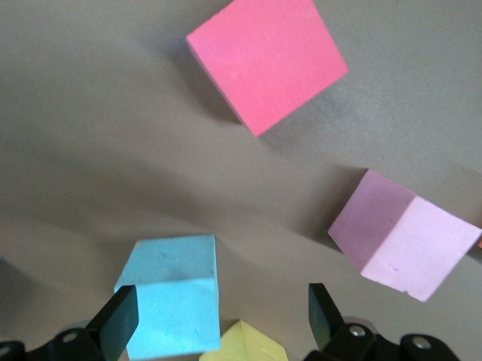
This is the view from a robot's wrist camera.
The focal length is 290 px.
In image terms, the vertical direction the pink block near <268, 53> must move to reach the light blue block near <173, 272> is down.
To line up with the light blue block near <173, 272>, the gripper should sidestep left.
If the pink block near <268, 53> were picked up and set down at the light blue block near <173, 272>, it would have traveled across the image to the left.
